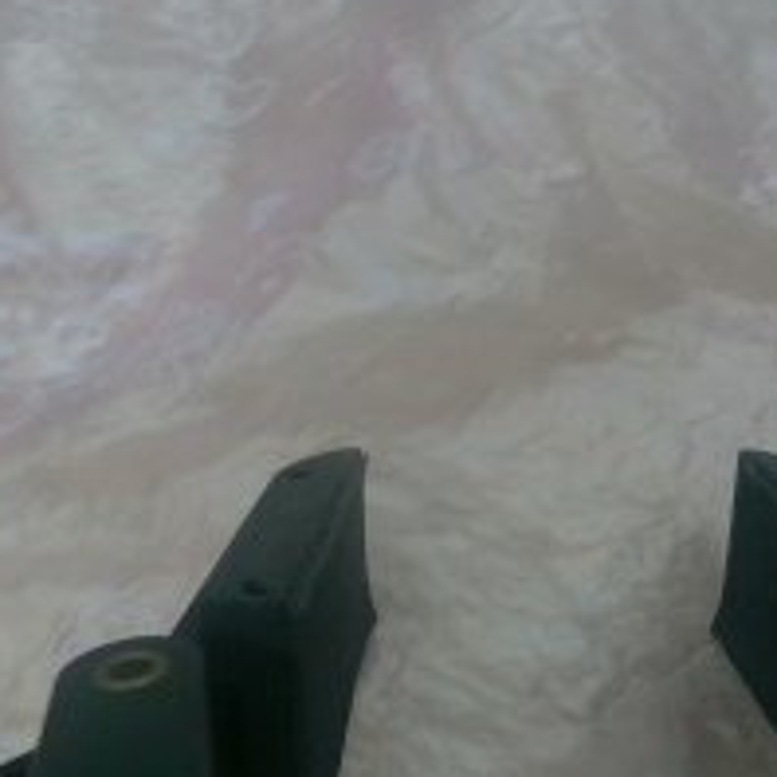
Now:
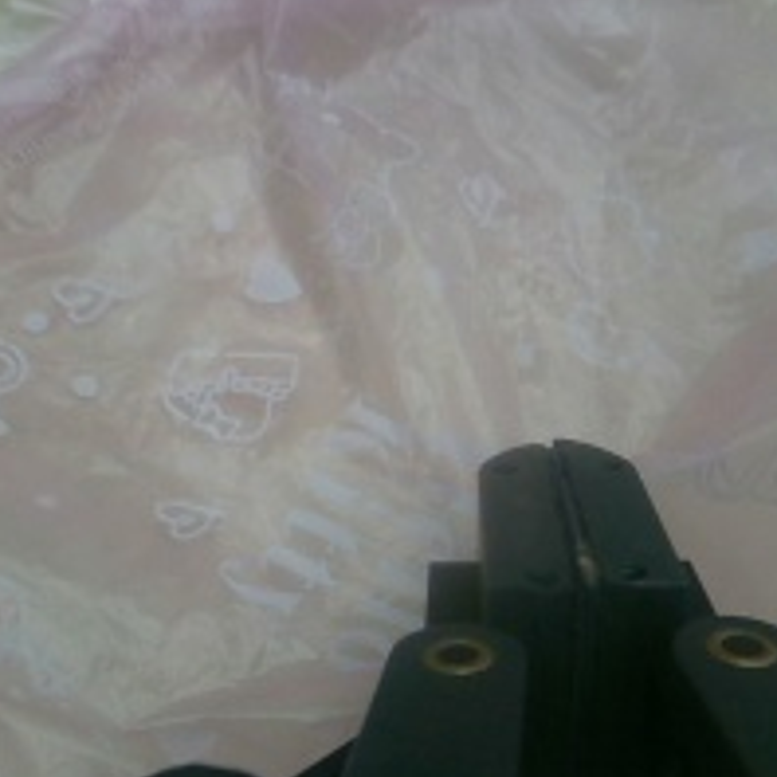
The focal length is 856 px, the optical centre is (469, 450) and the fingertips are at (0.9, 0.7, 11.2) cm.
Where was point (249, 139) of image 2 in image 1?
out of view
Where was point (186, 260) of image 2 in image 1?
out of view
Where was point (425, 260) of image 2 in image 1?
[32, 81]
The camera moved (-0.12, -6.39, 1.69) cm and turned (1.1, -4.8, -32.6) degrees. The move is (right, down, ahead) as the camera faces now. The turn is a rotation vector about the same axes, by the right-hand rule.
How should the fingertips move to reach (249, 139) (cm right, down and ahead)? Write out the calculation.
Same point in image 1: out of view, so can't triangulate
Depth ≈ 14.1 cm
Right of the camera = (x - centre x) * depth / focal length = (249 - 469) * 14.1 / 856 = -3.6 cm
Down from the camera = (y - centre y) * depth / focal length = (139 - 450) * 14.1 / 856 = -5.1 cm
Offset = (right, down, depth) - fingertips = (-3.6, -5.1, 14.1) - (0.9, 0.7, 11.2) = (-4.5, -5.8, 2.9) cm
Would closing now pinch that exact spot? no
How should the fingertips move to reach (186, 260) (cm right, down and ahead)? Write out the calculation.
Same point in image 1: out of view, so can't triangulate
Depth ≈ 13.1 cm
Right of the camera = (x - centre x) * depth / focal length = (186 - 469) * 13.1 / 856 = -4.3 cm
Down from the camera = (y - centre y) * depth / focal length = (260 - 450) * 13.1 / 856 = -2.9 cm
Offset = (right, down, depth) - fingertips = (-4.3, -2.9, 13.1) - (0.9, 0.7, 11.2) = (-5.2, -3.6, 1.9) cm
Would closing now pinch that exact spot? no
